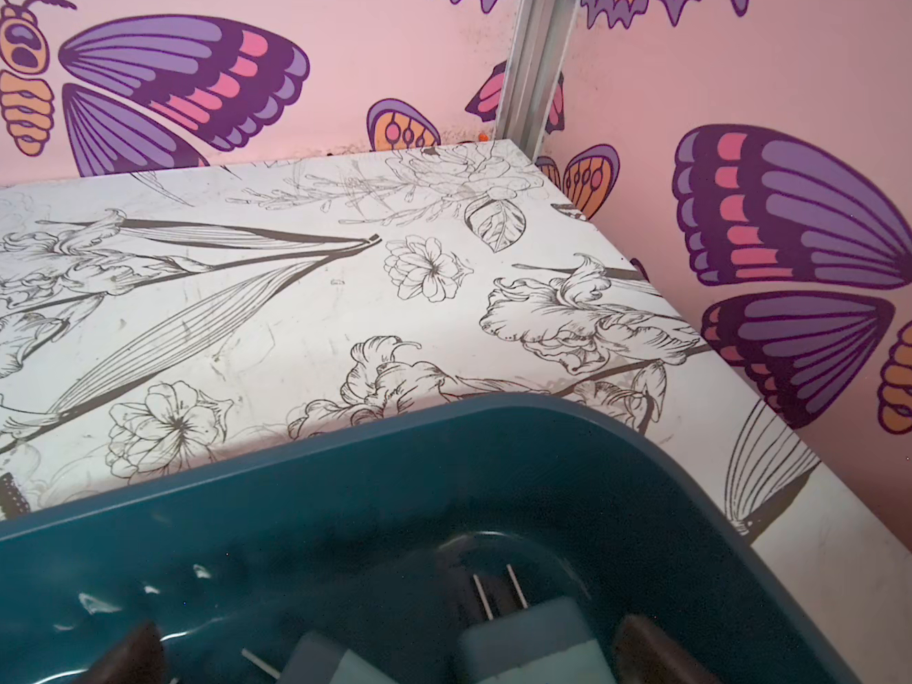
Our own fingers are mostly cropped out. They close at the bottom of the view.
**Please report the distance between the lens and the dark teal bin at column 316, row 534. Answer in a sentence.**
In this image, the depth of the dark teal bin at column 316, row 534 is roughly 6.3 inches.

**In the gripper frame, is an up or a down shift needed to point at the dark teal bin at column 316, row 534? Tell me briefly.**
It's down in the gripper's frame.

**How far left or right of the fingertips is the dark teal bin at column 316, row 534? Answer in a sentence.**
The left/right gap between the gripper fingers and the dark teal bin at column 316, row 534 measures 1.1 inches left.

